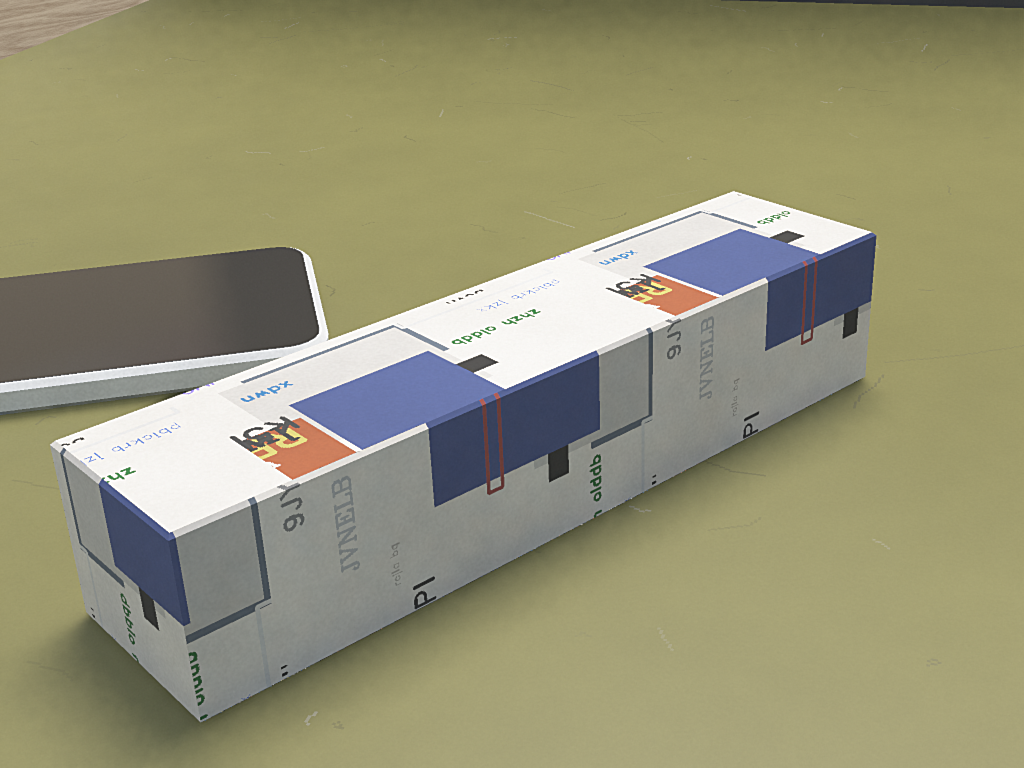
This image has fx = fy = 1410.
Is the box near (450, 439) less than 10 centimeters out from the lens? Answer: nope
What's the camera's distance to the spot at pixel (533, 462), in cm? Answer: 26.7 centimeters
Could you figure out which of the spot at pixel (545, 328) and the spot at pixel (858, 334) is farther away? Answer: the spot at pixel (858, 334)
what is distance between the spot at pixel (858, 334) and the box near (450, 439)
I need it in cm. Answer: 12.1 centimeters
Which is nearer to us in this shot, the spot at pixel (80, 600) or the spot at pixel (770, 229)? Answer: the spot at pixel (80, 600)
